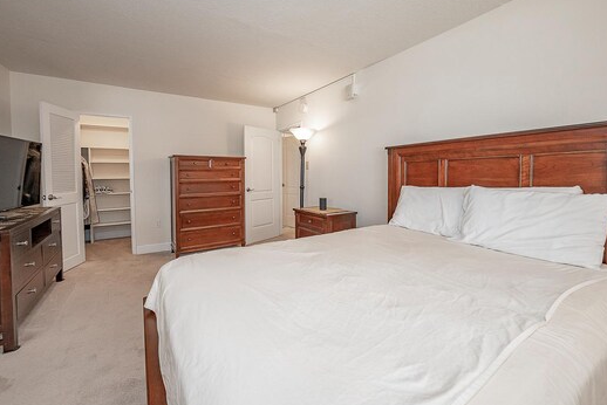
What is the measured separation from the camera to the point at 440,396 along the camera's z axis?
23.0 inches

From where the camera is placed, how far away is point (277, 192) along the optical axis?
16.6 feet

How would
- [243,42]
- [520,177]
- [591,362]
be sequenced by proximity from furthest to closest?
[243,42]
[520,177]
[591,362]

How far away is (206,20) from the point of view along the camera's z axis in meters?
2.14

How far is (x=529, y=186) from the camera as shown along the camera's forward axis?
6.24 ft

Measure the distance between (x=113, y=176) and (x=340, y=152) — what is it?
14.1ft

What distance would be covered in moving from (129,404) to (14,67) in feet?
13.2

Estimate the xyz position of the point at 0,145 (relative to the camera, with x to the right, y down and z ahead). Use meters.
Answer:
(-2.51, -0.48, 2.14)

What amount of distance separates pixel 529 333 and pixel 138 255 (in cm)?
448

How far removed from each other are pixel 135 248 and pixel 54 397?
9.40 feet

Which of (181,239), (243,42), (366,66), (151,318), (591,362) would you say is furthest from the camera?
(181,239)

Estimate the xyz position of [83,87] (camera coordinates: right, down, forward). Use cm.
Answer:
(-305, -160, 357)

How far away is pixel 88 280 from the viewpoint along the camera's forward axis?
121 inches

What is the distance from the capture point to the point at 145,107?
158 inches

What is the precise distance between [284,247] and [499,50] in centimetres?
219

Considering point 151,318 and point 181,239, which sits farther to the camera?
point 181,239

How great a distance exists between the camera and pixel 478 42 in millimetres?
2211

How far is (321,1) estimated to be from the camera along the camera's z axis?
193cm

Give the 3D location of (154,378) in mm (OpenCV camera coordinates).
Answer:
(-626, 728, 1169)

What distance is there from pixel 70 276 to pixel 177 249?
3.86ft

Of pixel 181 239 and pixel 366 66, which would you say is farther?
pixel 181 239

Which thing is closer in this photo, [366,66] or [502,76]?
[502,76]

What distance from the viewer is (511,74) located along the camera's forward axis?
2.06 m
